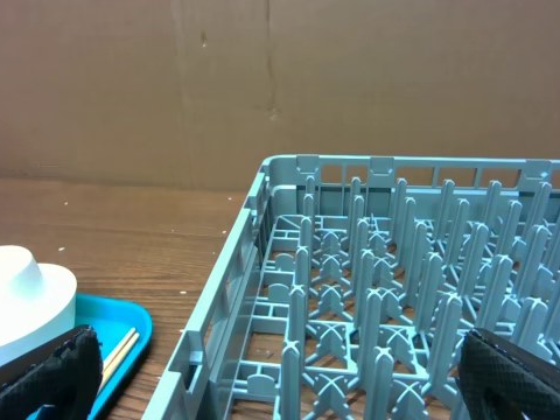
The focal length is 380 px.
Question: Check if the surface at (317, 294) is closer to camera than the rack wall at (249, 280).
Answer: nope

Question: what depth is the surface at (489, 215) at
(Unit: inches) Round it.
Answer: approximately 17 inches

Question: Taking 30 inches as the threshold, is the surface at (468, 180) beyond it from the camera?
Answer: nope

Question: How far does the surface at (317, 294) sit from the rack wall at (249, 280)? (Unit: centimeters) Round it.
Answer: approximately 9 centimeters

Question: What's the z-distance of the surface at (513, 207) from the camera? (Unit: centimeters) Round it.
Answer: approximately 39 centimeters

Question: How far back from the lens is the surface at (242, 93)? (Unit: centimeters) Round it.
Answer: approximately 59 centimeters

